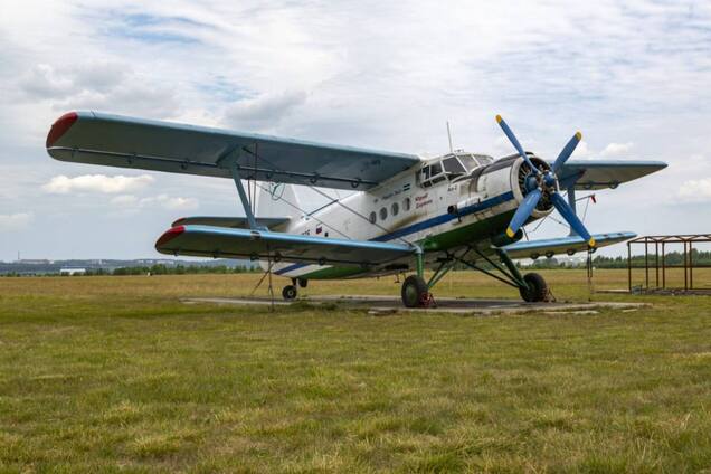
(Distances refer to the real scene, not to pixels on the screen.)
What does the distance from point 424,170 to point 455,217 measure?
1.93 meters

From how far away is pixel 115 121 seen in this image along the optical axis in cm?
1465

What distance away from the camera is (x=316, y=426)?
4.78 metres

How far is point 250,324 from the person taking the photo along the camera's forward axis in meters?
13.5

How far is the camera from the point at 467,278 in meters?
59.1

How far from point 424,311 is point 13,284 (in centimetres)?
4209

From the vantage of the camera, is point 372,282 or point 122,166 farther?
point 372,282

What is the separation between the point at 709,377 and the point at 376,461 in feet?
13.0

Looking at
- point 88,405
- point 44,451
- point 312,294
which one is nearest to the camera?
point 44,451

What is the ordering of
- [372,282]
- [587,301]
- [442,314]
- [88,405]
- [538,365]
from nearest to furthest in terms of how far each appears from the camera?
[88,405] → [538,365] → [442,314] → [587,301] → [372,282]

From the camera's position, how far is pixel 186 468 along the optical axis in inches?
153

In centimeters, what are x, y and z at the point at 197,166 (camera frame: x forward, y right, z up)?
(1802, -410, 184)

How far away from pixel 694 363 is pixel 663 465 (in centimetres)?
392

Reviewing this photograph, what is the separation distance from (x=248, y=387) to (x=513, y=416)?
8.17 feet

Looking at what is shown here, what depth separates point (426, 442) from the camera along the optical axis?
170 inches

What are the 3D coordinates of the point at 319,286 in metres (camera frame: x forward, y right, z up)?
(42.12, -2.20, -3.01)

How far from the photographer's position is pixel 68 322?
14.6 meters

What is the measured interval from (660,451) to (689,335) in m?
6.81

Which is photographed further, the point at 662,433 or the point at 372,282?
the point at 372,282

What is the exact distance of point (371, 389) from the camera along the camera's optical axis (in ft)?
20.0

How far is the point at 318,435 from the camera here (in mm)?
4535

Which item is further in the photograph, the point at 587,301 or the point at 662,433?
the point at 587,301

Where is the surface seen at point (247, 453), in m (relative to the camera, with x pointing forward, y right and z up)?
(4.16, -0.65, -1.29)
